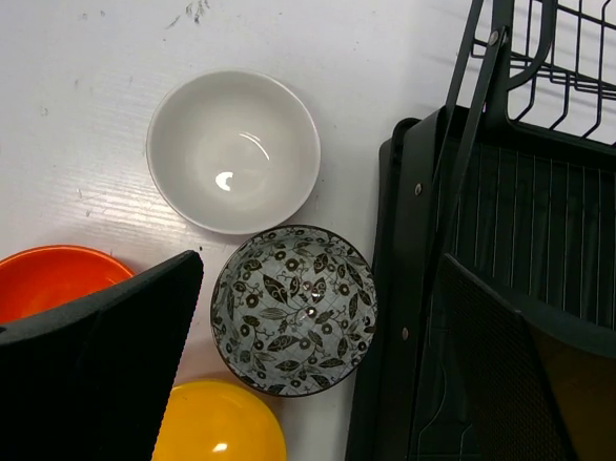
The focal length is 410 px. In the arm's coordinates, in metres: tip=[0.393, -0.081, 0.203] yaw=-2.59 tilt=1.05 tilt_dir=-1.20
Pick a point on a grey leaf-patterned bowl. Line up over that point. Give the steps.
Grey leaf-patterned bowl: at (292, 308)
Where the gripper would land: (262, 264)
Error right in the image ≈ 0.026 m
Error up in the image ≈ -0.034 m
Image right, in the arm's axes = (cos(yaw), sin(yaw)) = (cos(-2.59), sin(-2.59)) = (-0.852, -0.524)
Image up, in the arm's axes = (-sin(yaw), cos(yaw)) = (0.524, -0.852)
Move = error right × image right + error up × image up = 0.026 × (-0.852, -0.524) + (-0.034) × (0.524, -0.852) = (-0.040, 0.015) m
Target = tip + move = (0.393, -0.081) + (-0.040, 0.015) = (0.353, -0.066) m
Length of the move = √((-0.040)² + 0.015²) = 0.043 m
Already lined up (within 0.02 m)? 0.043 ≥ 0.02, so no
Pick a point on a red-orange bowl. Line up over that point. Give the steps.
Red-orange bowl: at (45, 277)
Where the gripper would land: (262, 264)
Error right in the image ≈ -0.139 m
Error up in the image ≈ -0.010 m
Image right, in the arm's axes = (cos(yaw), sin(yaw)) = (cos(-2.59), sin(-2.59)) = (-0.852, -0.524)
Image up, in the arm's axes = (-sin(yaw), cos(yaw)) = (0.524, -0.852)
Move = error right × image right + error up × image up = -0.139 × (-0.852, -0.524) + (-0.010) × (0.524, -0.852) = (0.113, 0.081) m
Target = tip + move = (0.393, -0.081) + (0.113, 0.081) = (0.506, 0.000) m
Length of the move = √(0.113² + 0.081²) = 0.139 m
Already lined up (within 0.02 m)? 0.139 ≥ 0.02, so no
